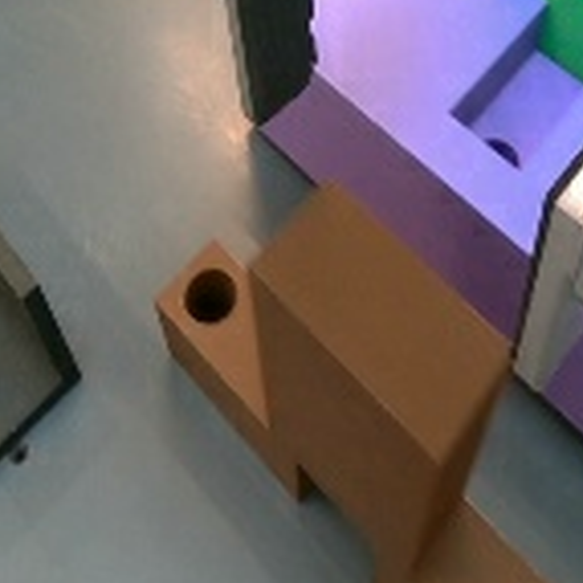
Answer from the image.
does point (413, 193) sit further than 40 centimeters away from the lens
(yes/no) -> No.
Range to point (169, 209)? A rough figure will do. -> 30 centimeters.
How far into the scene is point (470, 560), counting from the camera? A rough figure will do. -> 19 centimeters.
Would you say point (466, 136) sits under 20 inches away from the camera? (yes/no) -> Yes.
